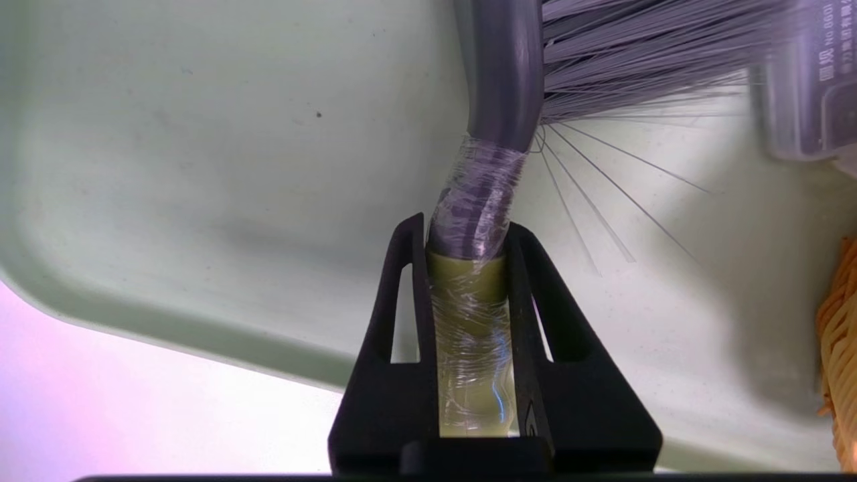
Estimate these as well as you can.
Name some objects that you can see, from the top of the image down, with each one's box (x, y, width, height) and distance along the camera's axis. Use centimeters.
gray plastic case: [763, 0, 94, 161], 12.9 cm
light green tray: [0, 0, 857, 470], 14.0 cm

